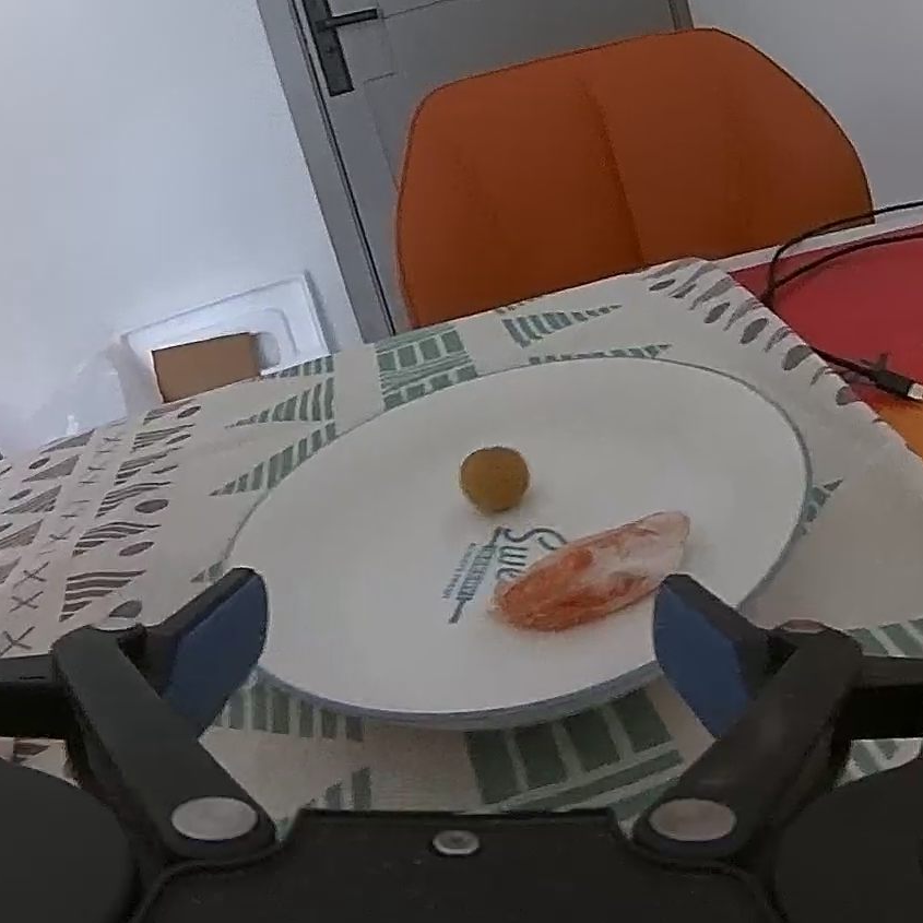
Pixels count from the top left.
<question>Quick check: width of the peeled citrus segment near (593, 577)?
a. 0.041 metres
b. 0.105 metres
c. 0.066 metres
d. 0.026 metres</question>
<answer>d</answer>
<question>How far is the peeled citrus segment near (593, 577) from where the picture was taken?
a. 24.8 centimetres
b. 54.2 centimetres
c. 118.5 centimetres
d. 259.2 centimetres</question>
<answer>a</answer>
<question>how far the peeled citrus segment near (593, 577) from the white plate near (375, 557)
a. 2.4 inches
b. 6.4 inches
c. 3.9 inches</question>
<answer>c</answer>
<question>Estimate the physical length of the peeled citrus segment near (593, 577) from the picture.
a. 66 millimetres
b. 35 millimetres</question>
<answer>a</answer>
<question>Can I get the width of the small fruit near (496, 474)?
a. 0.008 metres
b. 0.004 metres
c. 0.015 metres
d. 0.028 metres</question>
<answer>d</answer>
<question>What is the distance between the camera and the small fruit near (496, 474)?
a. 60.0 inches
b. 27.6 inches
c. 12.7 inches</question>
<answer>c</answer>
